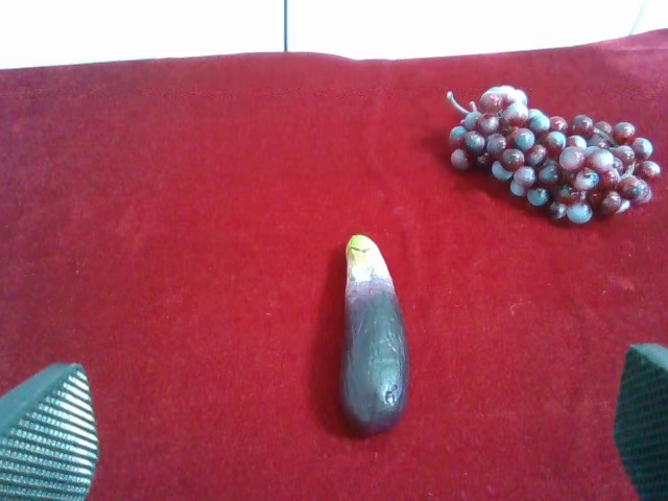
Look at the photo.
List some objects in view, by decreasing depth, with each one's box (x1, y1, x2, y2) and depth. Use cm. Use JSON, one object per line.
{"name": "red grape bunch", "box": [447, 86, 661, 224], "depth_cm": 49.5}
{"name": "purple eggplant", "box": [341, 235, 409, 435], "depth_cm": 38.4}

